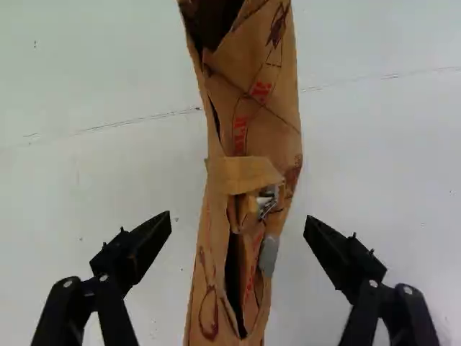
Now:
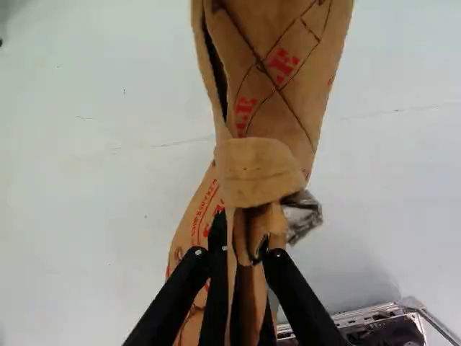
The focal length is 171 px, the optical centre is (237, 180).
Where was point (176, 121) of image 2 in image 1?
[113, 87]
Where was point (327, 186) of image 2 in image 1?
[360, 190]
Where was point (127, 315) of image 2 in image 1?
out of view
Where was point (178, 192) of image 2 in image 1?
[126, 202]
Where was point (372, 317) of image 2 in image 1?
out of view
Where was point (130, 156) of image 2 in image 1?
[50, 146]
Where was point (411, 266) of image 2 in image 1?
out of view
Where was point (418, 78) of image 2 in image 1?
out of view
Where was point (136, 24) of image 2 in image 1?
out of view
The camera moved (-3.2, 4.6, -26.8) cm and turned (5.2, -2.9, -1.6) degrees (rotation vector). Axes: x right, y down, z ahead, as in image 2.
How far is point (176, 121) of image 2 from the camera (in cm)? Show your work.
Match in image 1: (113, 87)
Lens distortion: small
With the camera's turn undone = (113, 87) rotated by (-5.2, 2.9, 1.6) degrees = (133, 106)
Disparity in x = 133 - 176 = -43 px
Pixels from centre = 133 - 237 = -104 px
Depth = (focal length × move right - pixels from centre × move ahead) / disparity = (171 × (-3.2) - (-104) × (-26.8)) / (-43) = (-547.2 - 2787.2) / (-43) = -3334.4 / (-43) = 77.5 cm
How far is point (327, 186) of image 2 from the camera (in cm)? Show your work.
Match in image 1: (360, 190)
Lens distortion: small
With the camera's turn undone = (360, 190) rotated by (-5.2, 2.9, 1.6) degrees = (375, 210)
Disparity in x = 375 - 327 = 48 px
Pixels from centre = 375 - 237 = 138 px
Depth = (focal length × move right - pixels from centre × move ahead) / disparity = (171 × (-3.2) - 138 × (-26.8)) / 48 = (-547.2 - (-3698.4)) / 48 = 3151.2 / 48 = 65.6 cm
